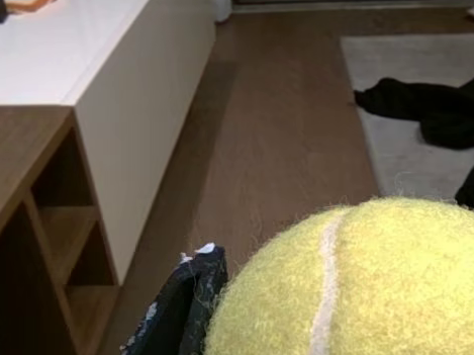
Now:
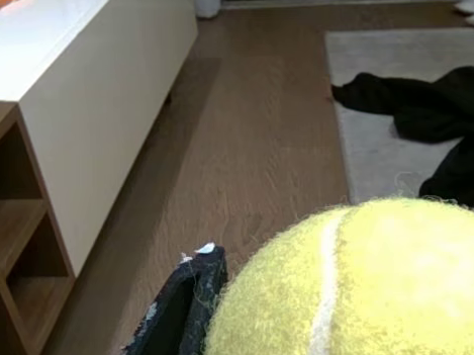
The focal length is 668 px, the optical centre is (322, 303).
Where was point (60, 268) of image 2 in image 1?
[107, 276]
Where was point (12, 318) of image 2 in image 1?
[69, 328]
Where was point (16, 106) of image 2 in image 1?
[72, 111]
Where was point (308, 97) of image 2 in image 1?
[330, 102]
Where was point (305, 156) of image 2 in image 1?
[333, 161]
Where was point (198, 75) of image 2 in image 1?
[216, 79]
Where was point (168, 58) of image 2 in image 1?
[193, 62]
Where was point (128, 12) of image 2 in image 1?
[162, 15]
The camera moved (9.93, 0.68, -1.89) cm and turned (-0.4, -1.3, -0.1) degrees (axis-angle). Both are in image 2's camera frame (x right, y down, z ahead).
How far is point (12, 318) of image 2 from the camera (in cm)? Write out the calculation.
In image 1: (69, 328)
Lens distortion: small
Without the rotation = (69, 328) rotated by (0.4, 1.3, 0.1) degrees = (86, 323)
Parallax in x = 86 - 12 = 74 px
Pixels from centre = 86 - 322 = -236 px
Depth = (focal length · move right - pixels from centre · move ahead) / parallax = (668 · 9.93 - (-236) · (-1.89)) / 74 = (6633.24 - 446.04) / 74 = 6187.2 / 74 = 83.6 cm
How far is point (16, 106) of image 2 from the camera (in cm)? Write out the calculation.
In image 1: (72, 111)
Lens distortion: small
Without the rotation = (72, 111) rotated by (0.4, 1.3, 0.1) degrees = (89, 107)
Parallax in x = 89 - 16 = 73 px
Pixels from centre = 89 - 322 = -233 px
Depth = (focal length · move right - pixels from centre · move ahead) / parallax = (668 · 9.93 - (-233) · (-1.89)) / 73 = (6633.24 - 440.37) / 73 = 6192.87 / 73 = 84.8 cm
